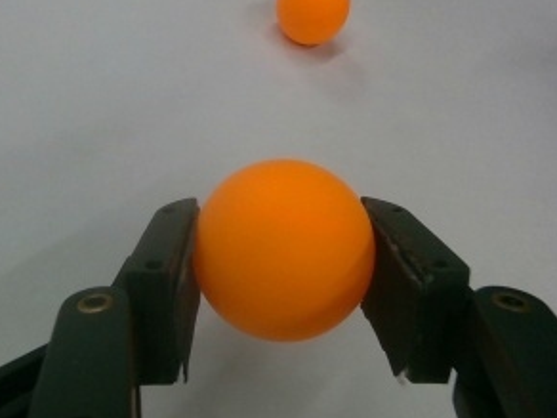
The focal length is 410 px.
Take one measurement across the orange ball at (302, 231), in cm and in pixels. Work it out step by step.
Actual size ≈ 3.6 cm
Opposite edges: (220, 313), (347, 187)
Apparent size = sqrt((347 - 220)^2 + (313 - 187)^2) = 179 px
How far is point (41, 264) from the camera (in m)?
0.137
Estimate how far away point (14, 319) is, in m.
0.126
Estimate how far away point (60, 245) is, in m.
0.142
